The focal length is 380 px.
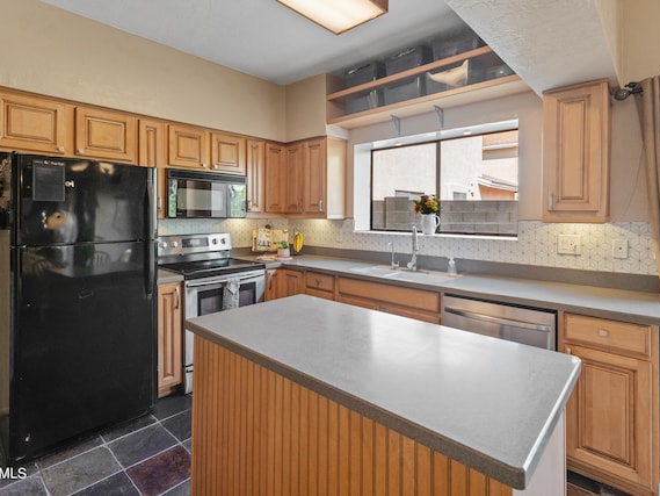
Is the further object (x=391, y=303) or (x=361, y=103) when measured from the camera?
(x=361, y=103)

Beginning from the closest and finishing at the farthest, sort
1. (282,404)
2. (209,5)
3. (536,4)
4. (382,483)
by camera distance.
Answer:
(382,483) < (282,404) < (536,4) < (209,5)

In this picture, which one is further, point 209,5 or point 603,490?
point 209,5

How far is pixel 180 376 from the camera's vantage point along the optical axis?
2.88 meters

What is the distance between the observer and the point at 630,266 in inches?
94.1

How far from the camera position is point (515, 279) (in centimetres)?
279

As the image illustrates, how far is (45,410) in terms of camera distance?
6.86 feet

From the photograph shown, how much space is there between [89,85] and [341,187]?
2230mm

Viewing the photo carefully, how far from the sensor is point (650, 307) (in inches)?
78.9

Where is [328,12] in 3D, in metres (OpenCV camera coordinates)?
(-0.01, -1.31, 2.12)

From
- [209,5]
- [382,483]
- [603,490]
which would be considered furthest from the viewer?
[209,5]

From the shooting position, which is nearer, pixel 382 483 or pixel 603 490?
pixel 382 483

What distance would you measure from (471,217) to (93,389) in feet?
10.1

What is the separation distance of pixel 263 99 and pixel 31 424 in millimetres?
3134

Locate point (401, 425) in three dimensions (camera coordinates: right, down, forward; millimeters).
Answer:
(158, 391, 847)

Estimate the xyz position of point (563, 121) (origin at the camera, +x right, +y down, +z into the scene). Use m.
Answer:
(1.37, -0.75, 2.31)

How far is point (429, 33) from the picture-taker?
110 inches

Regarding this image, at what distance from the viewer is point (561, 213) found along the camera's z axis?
2344 millimetres

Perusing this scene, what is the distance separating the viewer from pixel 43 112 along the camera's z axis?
2.38 m

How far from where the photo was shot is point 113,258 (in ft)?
7.64

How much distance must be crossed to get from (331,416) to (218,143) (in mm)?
2933

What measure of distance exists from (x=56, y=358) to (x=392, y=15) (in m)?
2.98

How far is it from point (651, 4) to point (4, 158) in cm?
401
